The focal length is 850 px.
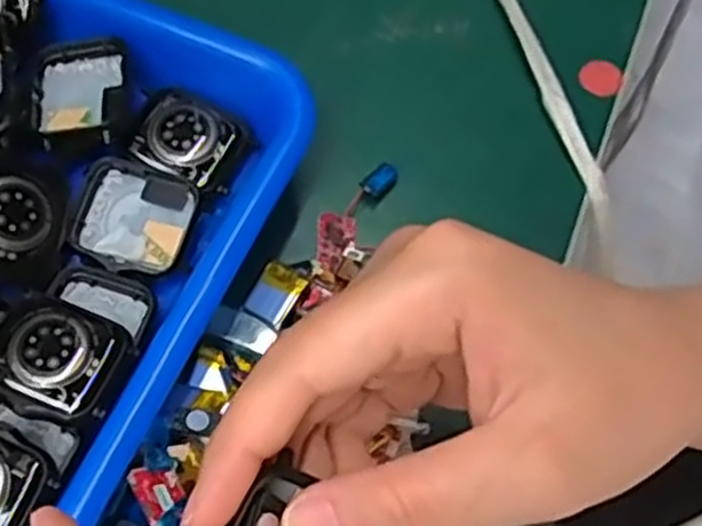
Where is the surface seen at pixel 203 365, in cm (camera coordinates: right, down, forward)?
(-5.0, 3.5, 28.2)

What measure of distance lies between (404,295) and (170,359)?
118 mm

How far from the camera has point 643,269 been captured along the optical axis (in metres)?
0.73

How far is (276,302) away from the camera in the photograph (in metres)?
0.29

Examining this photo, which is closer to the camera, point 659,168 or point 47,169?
point 47,169

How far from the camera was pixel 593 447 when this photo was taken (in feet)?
0.61

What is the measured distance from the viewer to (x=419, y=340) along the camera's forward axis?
18.4 cm

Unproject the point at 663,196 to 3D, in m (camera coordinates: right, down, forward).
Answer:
(0.241, -0.051, 0.709)

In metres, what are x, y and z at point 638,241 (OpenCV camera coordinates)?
(0.228, -0.015, 0.724)

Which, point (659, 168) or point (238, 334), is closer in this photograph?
point (238, 334)

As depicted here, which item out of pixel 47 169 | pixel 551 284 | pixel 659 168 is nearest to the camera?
pixel 551 284

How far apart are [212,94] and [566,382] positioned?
0.18 meters

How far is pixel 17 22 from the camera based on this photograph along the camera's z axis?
0.30m

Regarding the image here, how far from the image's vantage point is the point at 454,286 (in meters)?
0.18

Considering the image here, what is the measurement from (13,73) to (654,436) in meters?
0.23

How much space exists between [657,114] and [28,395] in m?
0.58

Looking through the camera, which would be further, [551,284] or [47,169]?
[47,169]

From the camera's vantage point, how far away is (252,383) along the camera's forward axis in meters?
0.18

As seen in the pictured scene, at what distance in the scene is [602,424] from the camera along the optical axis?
18.9cm

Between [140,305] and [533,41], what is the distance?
19.0 cm

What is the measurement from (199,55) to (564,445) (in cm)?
19.5

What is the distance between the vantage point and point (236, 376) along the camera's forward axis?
280 mm

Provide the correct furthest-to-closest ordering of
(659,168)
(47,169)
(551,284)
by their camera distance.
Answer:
(659,168), (47,169), (551,284)
